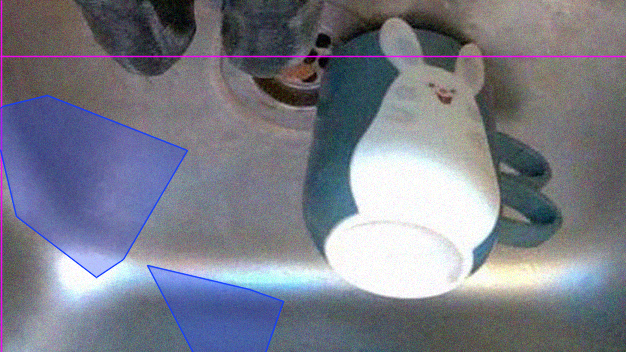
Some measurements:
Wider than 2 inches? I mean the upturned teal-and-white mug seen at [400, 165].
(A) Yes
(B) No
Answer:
A
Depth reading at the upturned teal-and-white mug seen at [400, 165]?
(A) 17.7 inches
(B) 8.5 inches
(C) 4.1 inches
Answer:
B
